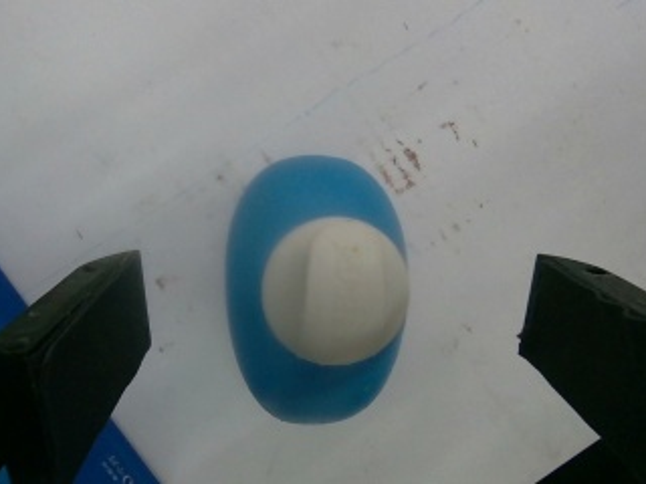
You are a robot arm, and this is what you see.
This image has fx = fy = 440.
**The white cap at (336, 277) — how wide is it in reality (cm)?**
3.1 cm

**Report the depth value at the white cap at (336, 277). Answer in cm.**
8.6 cm

